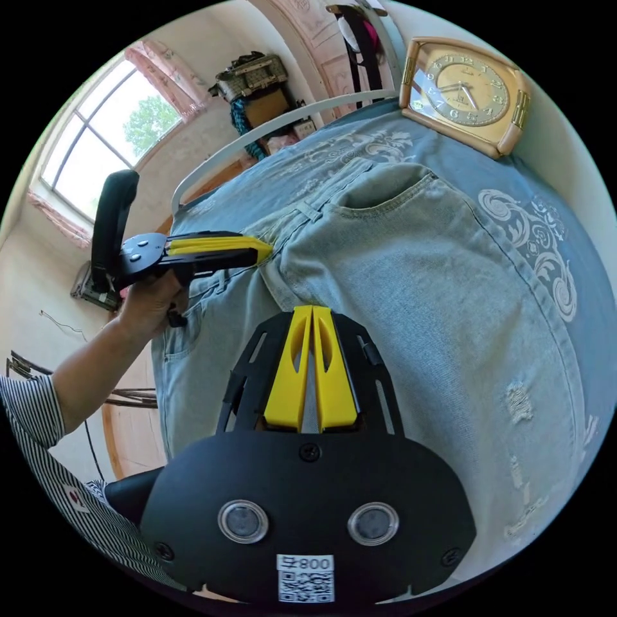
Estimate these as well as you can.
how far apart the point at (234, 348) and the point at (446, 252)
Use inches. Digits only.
11.1
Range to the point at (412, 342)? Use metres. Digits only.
0.151
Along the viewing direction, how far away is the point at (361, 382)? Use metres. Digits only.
0.072
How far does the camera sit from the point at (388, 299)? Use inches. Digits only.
6.7
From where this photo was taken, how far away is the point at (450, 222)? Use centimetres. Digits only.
16.5
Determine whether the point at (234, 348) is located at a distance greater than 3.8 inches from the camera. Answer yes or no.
yes
